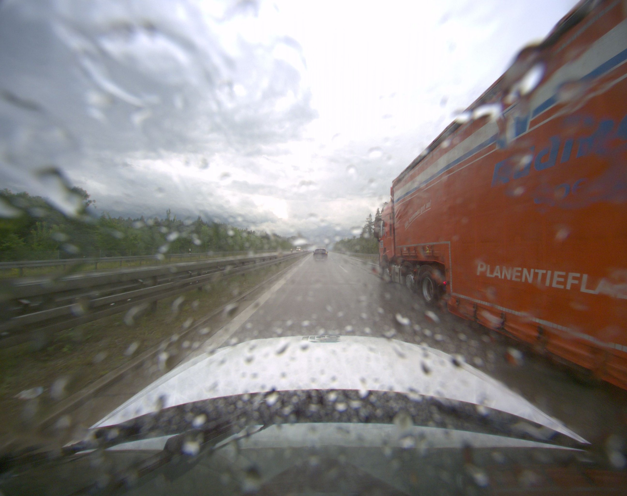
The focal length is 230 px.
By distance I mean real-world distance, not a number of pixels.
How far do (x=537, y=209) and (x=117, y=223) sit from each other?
2882 centimetres

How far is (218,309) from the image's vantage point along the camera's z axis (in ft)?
19.2

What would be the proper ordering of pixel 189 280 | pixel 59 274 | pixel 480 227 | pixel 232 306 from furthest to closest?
pixel 59 274 → pixel 189 280 → pixel 232 306 → pixel 480 227

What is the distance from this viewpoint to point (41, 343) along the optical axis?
10.1 ft

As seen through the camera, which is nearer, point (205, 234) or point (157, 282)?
point (157, 282)

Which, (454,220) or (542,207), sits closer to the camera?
(542,207)

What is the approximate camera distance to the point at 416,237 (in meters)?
6.72

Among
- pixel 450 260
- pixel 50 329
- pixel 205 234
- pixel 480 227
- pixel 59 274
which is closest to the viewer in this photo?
pixel 50 329

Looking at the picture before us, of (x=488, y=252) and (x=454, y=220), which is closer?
(x=488, y=252)

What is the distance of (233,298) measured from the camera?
7.25m

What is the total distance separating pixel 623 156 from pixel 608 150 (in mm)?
156

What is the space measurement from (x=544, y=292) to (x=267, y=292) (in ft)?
23.2

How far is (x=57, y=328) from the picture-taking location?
302cm

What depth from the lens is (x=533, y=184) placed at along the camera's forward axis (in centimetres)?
306

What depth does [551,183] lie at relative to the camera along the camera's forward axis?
2.84 m

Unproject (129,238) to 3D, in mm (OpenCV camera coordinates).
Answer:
(-19169, -837, 23828)

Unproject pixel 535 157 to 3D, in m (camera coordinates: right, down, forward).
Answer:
(2.84, -1.14, 3.05)

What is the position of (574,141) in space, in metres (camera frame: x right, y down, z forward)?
(2.84, -1.15, 2.60)

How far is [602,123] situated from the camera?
2312 mm

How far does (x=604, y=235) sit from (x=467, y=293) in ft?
8.10

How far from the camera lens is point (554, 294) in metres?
2.84

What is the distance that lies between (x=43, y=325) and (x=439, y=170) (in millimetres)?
7143

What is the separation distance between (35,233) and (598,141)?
26.2 metres
